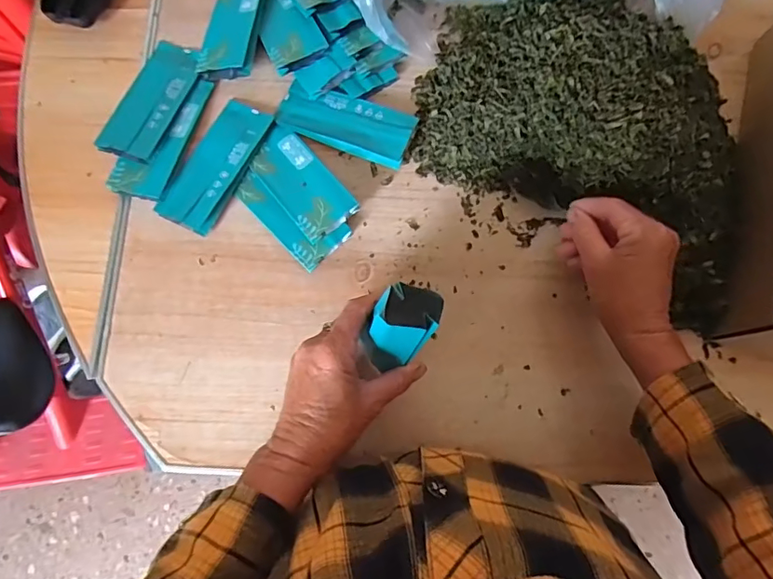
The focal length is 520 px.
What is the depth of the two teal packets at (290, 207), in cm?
48.1
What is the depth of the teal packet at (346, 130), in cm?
49.8
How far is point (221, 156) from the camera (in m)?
0.483
